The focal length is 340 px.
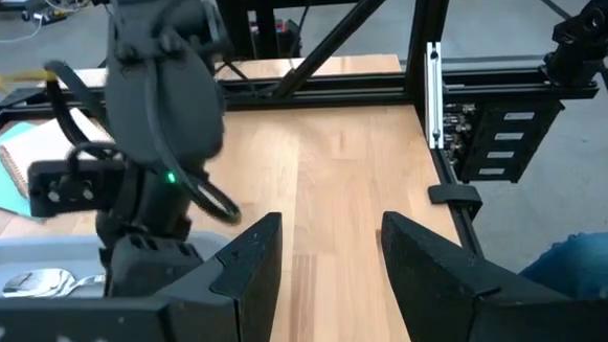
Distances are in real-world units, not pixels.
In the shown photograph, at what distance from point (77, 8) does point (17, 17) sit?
0.611 metres

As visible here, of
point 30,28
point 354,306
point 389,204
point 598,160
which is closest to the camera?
point 354,306

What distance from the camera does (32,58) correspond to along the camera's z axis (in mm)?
2796

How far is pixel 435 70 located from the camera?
487 mm

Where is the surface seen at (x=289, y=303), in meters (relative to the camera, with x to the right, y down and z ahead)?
(-0.015, 0.133, 0.337)

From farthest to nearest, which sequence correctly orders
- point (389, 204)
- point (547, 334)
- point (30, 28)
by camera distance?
point (30, 28) > point (389, 204) > point (547, 334)

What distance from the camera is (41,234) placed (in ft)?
1.373

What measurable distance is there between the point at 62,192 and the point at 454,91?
0.540 metres

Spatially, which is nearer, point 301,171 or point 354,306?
point 354,306

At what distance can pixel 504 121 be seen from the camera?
0.564 meters

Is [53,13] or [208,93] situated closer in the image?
[208,93]

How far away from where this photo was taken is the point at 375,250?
1.228 feet

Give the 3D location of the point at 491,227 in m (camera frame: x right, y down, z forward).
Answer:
(0.734, 0.222, 1.325)

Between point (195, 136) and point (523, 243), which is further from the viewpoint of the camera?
point (523, 243)

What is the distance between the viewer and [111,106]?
0.184 m

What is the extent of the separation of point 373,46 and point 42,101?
2.170 metres

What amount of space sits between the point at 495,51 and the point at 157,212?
266.0 cm

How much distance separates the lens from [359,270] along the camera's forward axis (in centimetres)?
35.9

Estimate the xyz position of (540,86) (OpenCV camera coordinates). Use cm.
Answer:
(37.9, -13.6, 54.3)

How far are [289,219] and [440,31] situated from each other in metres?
0.338

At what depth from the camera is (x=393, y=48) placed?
236.4 cm

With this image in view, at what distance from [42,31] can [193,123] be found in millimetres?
4094

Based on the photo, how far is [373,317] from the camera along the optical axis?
323mm
